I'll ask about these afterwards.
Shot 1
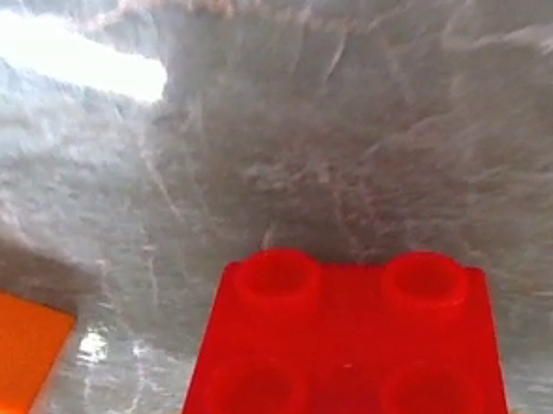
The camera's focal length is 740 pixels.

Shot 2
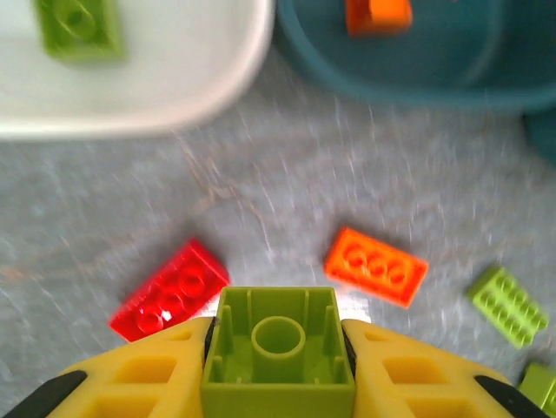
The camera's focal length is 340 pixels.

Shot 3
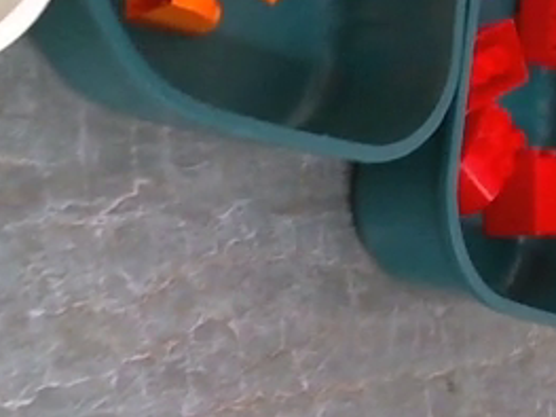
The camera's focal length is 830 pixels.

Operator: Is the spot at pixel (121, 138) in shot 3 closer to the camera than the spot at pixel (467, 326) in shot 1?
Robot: no
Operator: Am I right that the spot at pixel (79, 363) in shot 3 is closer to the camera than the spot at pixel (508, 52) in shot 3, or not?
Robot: yes
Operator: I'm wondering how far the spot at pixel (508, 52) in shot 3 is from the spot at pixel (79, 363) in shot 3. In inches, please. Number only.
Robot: 10.1
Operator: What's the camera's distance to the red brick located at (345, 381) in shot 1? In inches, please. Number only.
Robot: 3.0
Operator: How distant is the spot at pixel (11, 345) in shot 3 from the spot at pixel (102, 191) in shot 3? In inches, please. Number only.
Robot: 2.5
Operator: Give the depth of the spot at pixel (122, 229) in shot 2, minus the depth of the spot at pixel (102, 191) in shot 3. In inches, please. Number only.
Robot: -3.9
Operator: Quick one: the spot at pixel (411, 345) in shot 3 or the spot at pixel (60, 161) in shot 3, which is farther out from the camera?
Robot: spot at pixel (411, 345) in shot 3
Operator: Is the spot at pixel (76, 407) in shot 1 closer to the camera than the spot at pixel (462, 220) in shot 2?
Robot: yes
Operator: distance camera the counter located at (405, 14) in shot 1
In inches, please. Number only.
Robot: 3.1
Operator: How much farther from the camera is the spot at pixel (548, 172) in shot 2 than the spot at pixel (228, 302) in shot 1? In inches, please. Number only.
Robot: 6.0
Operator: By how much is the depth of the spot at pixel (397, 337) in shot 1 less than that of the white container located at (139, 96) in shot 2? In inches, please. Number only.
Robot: 4.0
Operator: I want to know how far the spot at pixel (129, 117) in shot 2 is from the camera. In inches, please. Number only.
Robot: 5.0
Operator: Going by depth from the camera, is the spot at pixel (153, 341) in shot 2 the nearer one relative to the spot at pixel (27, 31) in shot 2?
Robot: yes
